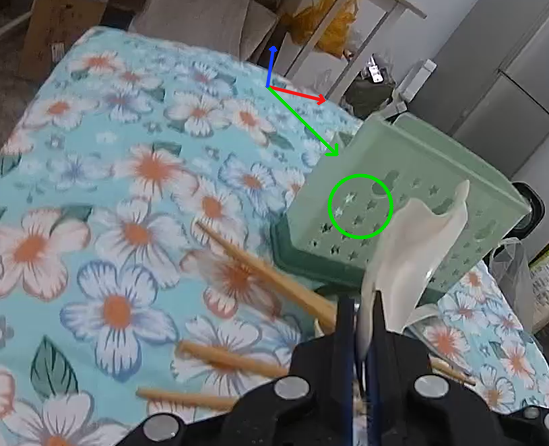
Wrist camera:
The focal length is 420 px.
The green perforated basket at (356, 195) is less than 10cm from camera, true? no
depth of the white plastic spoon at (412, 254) 12.4cm
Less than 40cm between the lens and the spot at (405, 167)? yes
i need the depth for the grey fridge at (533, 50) 159.3cm
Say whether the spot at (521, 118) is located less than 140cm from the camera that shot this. no
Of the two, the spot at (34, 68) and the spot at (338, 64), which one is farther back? the spot at (338, 64)
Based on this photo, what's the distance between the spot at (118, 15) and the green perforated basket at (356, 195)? 116.7cm
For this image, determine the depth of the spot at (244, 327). 24.9cm
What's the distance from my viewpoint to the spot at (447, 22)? 206.8cm
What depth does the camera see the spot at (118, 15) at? 110.7cm
